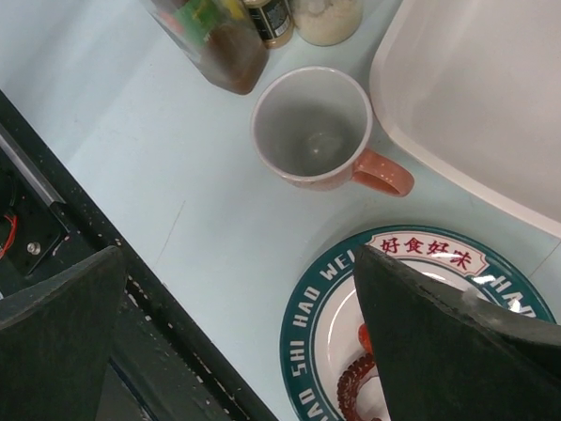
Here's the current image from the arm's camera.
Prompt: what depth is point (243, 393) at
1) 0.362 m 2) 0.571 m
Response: 1

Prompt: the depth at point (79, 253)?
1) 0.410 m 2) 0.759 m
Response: 1

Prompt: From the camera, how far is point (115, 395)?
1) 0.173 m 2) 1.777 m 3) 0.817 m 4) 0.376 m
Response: 4

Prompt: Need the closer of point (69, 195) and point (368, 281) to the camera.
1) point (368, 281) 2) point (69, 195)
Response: 1

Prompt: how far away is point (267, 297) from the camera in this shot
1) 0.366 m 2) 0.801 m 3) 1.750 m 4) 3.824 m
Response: 1

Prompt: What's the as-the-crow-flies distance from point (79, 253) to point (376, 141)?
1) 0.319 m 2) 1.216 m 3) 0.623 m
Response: 1

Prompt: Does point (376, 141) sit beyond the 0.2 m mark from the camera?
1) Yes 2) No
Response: 1

